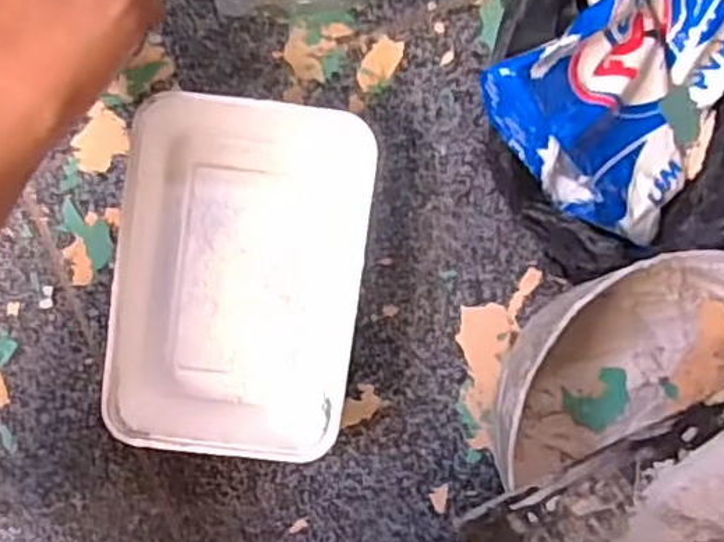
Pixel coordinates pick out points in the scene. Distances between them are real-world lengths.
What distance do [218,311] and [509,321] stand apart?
0.515ft

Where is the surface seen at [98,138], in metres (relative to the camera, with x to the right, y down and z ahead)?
(-0.136, -0.069, 0.412)

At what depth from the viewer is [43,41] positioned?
0.270 metres

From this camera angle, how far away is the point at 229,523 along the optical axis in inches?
17.58

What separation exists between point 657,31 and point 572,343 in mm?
161

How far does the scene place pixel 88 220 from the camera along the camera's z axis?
41.6 cm

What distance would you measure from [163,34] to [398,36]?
0.397 ft

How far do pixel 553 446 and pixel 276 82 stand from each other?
0.245 metres

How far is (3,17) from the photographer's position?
27.0 centimetres

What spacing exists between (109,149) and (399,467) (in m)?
0.232

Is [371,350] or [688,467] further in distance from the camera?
[371,350]

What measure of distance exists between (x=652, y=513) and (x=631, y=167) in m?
0.166

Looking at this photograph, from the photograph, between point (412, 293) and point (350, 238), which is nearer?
point (350, 238)

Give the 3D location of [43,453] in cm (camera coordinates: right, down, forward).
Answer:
(-17.1, 9.9, 42.4)

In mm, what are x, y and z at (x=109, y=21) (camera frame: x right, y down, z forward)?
(-88, -87, 279)

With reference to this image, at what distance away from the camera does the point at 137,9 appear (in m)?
0.285

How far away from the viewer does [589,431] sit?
469 mm

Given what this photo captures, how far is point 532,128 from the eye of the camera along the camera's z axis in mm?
388

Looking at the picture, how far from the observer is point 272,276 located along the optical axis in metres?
0.420

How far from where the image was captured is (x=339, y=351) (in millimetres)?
405

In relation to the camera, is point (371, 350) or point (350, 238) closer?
point (350, 238)
